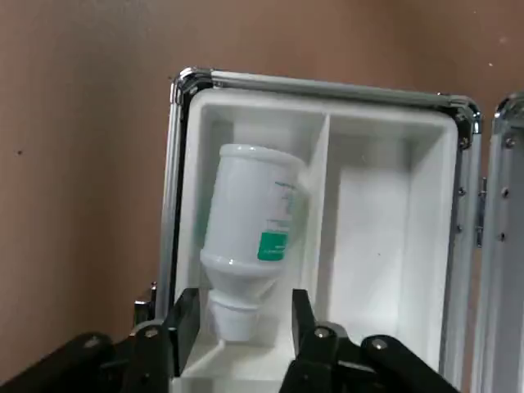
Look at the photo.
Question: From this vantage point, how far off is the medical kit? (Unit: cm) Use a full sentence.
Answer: The scene depth at the medical kit is 20.1 centimeters.

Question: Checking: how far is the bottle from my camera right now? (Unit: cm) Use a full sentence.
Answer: The camera sees the bottle at a depth of 15.5 centimeters.

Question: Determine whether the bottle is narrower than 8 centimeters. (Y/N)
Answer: Y

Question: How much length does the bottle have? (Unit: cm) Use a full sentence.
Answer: Based on the photo, the length of the bottle is estimated at 10.2 centimeters.

